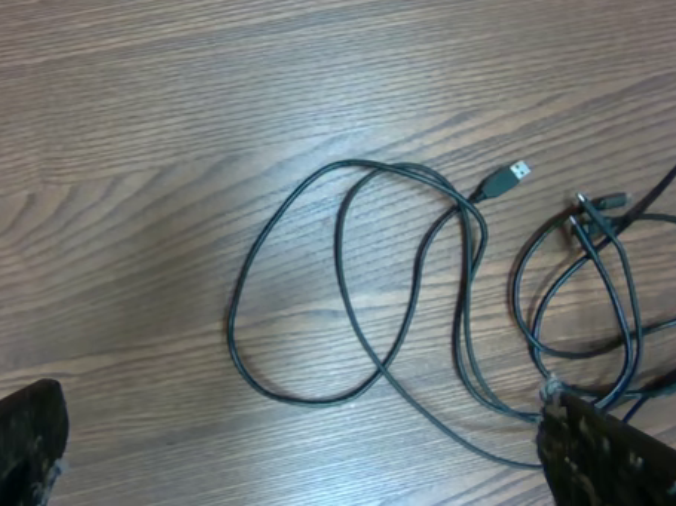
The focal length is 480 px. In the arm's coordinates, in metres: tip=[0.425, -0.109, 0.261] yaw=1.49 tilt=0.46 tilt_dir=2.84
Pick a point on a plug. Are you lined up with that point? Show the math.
Plug: pixel (516, 172)
Where the gripper would land: (270, 282)
Error right in the picture ≈ 0.186 m
Error up in the picture ≈ 0.085 m
Picture right, in the arm's axes = (cos(yaw), sin(yaw)) = (cos(1.49), sin(1.49)) = (0.081, 0.997)
Picture up, in the arm's axes = (-sin(yaw), cos(yaw)) = (-0.997, 0.081)
Move = error right × picture right + error up × picture up = 0.186 × (0.081, 0.997) + 0.085 × (-0.997, 0.081) = (-0.070, 0.192) m
New position = tip + move = (0.425, -0.109) + (-0.070, 0.192) = (0.355, 0.083) m
Distance to move = √((-0.070)² + 0.192²) = 0.204 m
Lined up (within 0.02 m)? 0.204 ≥ 0.02, so no
